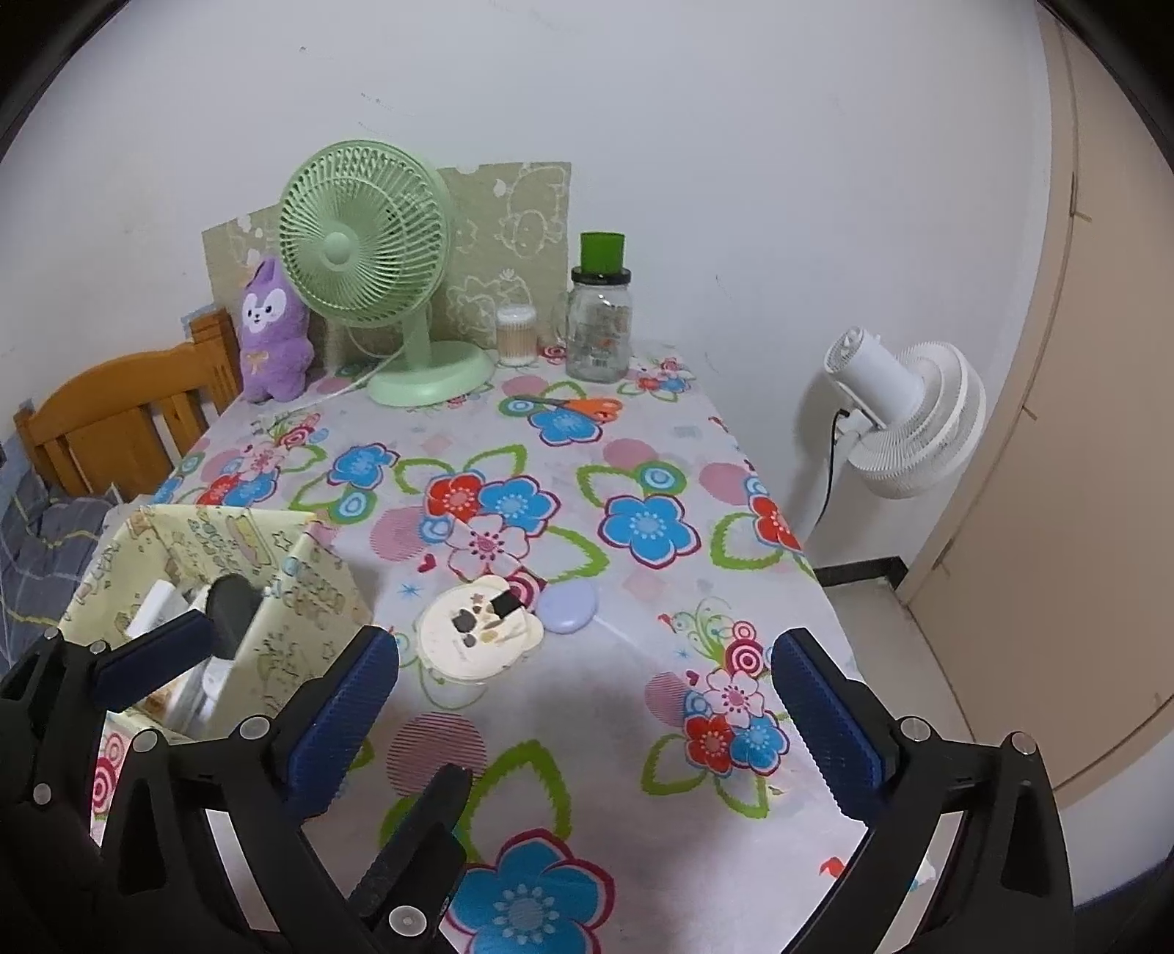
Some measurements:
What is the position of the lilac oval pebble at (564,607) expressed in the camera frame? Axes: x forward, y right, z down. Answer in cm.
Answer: (29.0, -1.2, 6.9)
